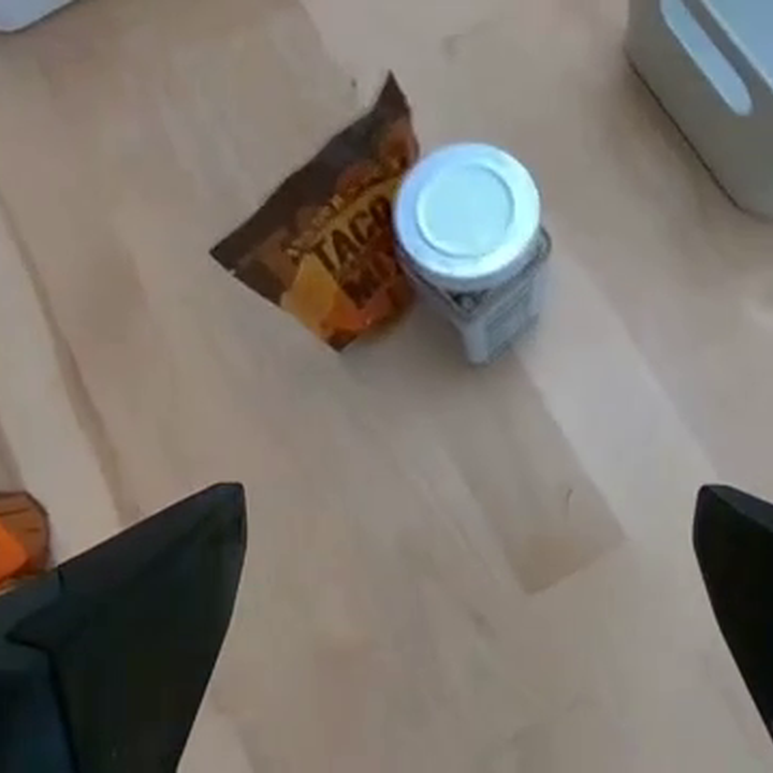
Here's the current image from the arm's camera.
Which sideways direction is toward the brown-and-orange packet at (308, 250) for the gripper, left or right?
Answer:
left
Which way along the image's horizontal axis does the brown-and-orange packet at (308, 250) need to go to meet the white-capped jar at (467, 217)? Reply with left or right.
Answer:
right
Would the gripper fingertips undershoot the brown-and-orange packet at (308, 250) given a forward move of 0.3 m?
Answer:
no
